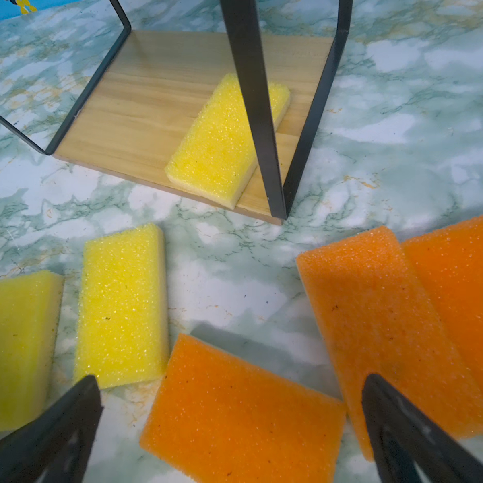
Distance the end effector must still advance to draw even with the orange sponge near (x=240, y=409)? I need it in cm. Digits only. 4.4
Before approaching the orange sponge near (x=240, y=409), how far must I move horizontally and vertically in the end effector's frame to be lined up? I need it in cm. right by 0.8, down by 8.1
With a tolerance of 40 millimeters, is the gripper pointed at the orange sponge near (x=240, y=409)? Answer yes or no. no
